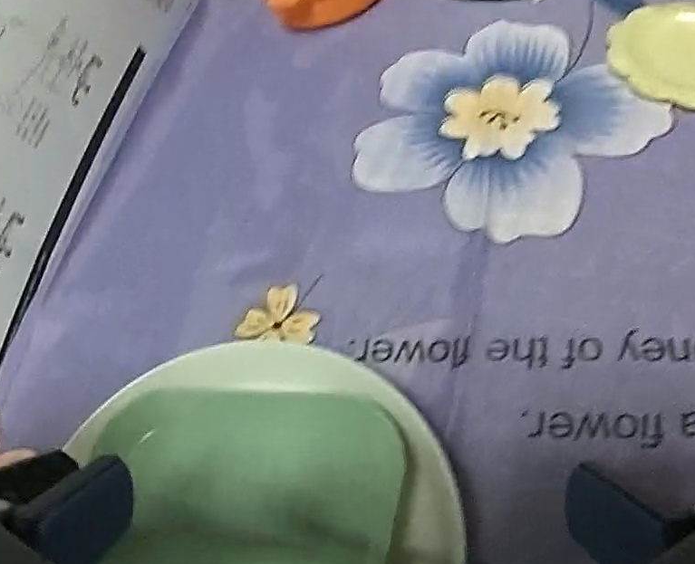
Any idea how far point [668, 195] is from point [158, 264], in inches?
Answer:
10.4 inches
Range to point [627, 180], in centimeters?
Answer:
29.5 centimeters
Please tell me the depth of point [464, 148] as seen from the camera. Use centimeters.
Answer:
34.0 centimeters
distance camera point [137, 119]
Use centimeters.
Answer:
43.8 centimeters
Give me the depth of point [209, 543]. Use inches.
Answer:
9.5 inches
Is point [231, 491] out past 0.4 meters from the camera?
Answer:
no
